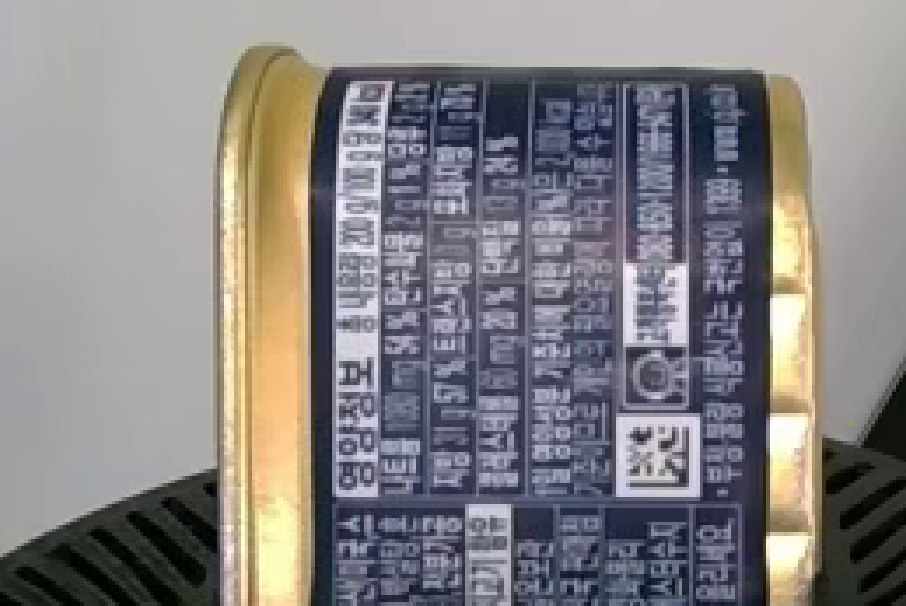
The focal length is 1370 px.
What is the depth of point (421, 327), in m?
0.105
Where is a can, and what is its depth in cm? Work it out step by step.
Location: (540, 576)
Edges: (225, 576), (816, 576)
Span in pixels = 816 - 225 = 591 px
Physical span: about 4.6 cm
Depth = focal length * physical span / span in pixels = 1370 * 4.6 / 591 = 10.7 cm
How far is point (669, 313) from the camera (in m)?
0.105
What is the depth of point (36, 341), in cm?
63.7
